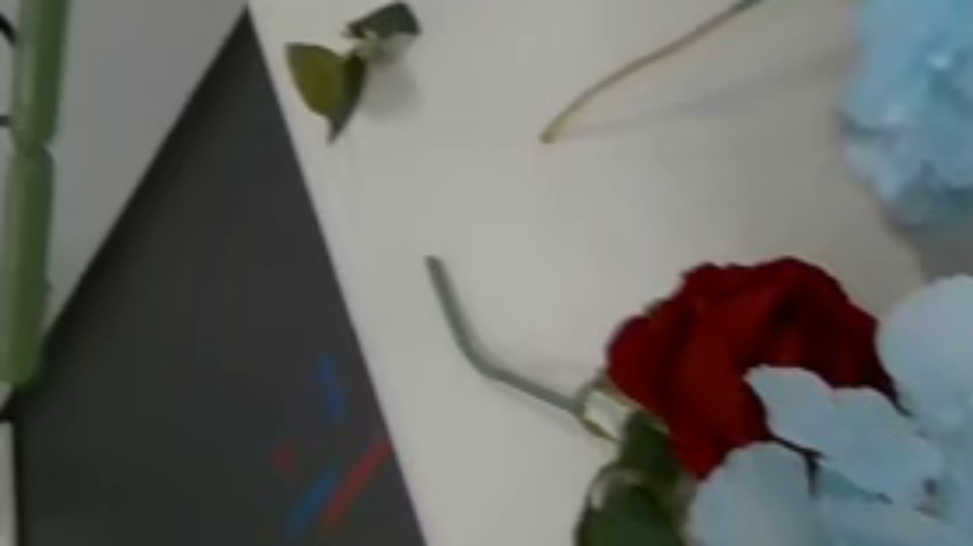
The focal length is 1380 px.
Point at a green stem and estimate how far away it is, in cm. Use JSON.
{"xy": [467, 348], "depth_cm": 62.2}
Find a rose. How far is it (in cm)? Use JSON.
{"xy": [691, 362], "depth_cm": 41.4}
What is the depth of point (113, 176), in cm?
304.0
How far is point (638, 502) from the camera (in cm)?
47.5
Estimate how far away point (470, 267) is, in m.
0.642
